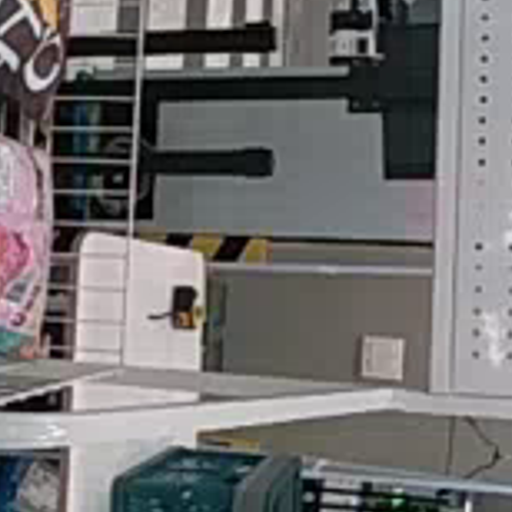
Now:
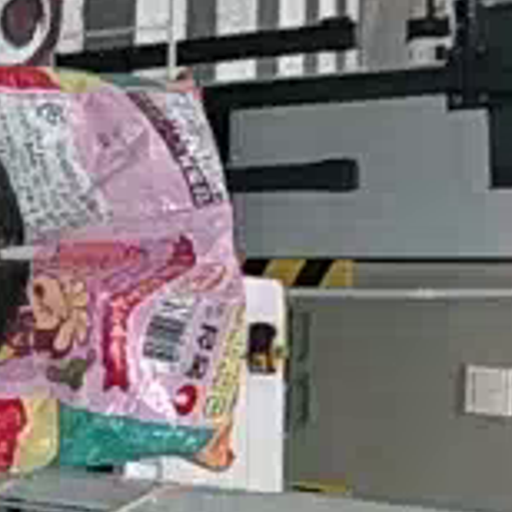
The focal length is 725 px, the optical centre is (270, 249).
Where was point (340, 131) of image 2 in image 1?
[257, 124]
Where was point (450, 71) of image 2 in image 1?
[350, 79]
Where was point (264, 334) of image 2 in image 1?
[186, 296]
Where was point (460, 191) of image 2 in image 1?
[359, 181]
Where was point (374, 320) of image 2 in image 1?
[283, 293]
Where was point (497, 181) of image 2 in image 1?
[389, 174]
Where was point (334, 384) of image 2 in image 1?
[246, 349]
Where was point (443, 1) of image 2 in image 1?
out of view
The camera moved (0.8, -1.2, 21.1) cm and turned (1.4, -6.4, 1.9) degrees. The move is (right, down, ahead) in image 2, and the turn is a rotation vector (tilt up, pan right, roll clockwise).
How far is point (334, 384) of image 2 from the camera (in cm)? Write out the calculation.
Match in image 1: (246, 349)
Lens distortion: small
Without the rotation = (246, 349) rotated by (-1.4, 6.4, -1.9) degrees = (331, 367)
Disparity in y = 367 - 384 = -17 px
Pixels from centre = 367 - 249 = 118 px
Depth = (focal length * move down - pixels from centre * move ahead) / disparity = (725 * (-1.2) - 118 * 21.1) / (-17) = (-870 - 2489.8) / (-17) = -3359.8 / (-17) = 197.6 cm
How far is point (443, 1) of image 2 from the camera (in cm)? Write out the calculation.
Match in image 1: out of view, so can't triangulate
Depth ≈ 823.5 cm
